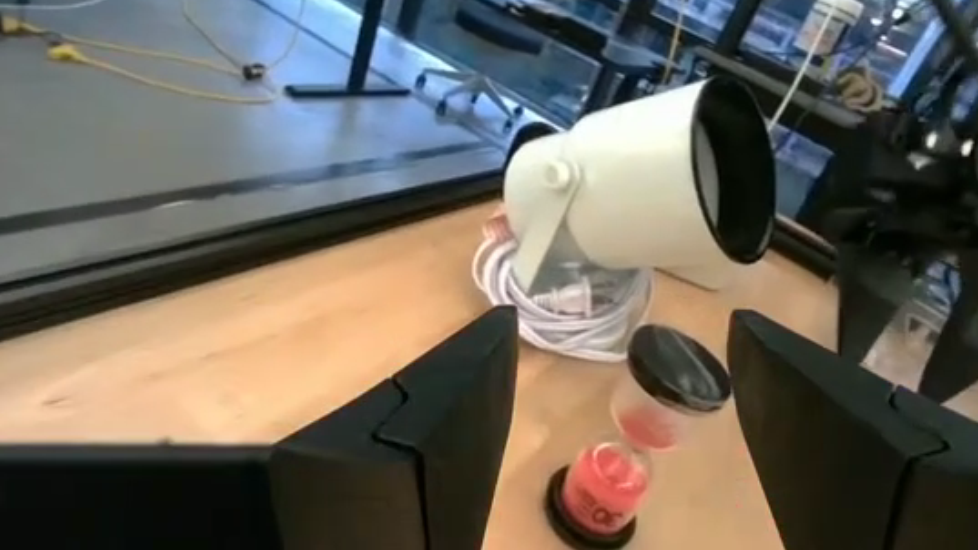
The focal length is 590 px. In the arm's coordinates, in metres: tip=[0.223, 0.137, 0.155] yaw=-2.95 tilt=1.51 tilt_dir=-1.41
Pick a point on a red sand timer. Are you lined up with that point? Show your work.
Red sand timer: pixel (616, 445)
Spot straight below the gripper: below the image
Offset right in the image ≈ 0.067 m
Offset up in the image ≈ 0.118 m
Image right, in the arm's axes = (cos(yaw), sin(yaw)) = (cos(-2.95), sin(-2.95)) = (-0.982, -0.190)
Image up, in the arm's axes = (-sin(yaw), cos(yaw)) = (0.190, -0.982)
Move = offset right × image right + offset up × image up = 0.067 × (-0.982, -0.190) + 0.118 × (0.190, -0.982) = (-0.043, -0.129) m
Goal = tip + move = (0.223, 0.137) + (-0.043, -0.129) = (0.180, 0.008) m
Distance to move = √((-0.043)² + (-0.129)²) = 0.136 m
Lined up (within 0.02 m)? 0.136 ≥ 0.02, so no
